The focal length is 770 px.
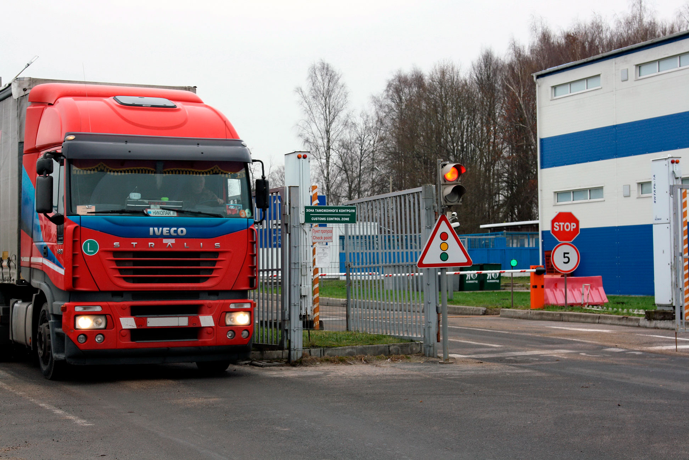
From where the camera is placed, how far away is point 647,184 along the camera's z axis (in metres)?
30.1

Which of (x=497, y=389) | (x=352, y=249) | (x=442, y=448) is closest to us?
(x=442, y=448)

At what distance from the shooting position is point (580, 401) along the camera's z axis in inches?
328

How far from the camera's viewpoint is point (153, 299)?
9281 mm

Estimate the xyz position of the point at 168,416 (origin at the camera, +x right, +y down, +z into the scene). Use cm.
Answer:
(-170, 180, 741)

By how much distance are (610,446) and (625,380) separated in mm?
3882

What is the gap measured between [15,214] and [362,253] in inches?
228

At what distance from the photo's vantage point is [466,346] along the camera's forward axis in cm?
1409

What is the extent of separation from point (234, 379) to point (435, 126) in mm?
48787

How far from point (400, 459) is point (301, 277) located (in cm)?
646

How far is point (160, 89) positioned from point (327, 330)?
5.89 meters

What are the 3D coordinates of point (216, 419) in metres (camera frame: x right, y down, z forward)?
(-1.22, 1.80, 7.30)

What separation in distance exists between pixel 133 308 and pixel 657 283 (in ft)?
42.9

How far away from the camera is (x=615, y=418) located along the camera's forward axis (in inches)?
292

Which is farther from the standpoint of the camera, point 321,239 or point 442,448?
point 321,239

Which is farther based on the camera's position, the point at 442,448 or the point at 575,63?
the point at 575,63

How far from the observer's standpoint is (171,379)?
998cm

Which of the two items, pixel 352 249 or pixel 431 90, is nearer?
pixel 352 249

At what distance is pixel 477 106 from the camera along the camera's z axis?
5906cm

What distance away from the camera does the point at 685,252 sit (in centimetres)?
1548

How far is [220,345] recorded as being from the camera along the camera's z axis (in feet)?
31.7

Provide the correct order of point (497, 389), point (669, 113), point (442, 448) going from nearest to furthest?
point (442, 448)
point (497, 389)
point (669, 113)

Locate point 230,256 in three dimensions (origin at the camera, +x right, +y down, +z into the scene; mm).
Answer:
(-1422, 326, 9617)
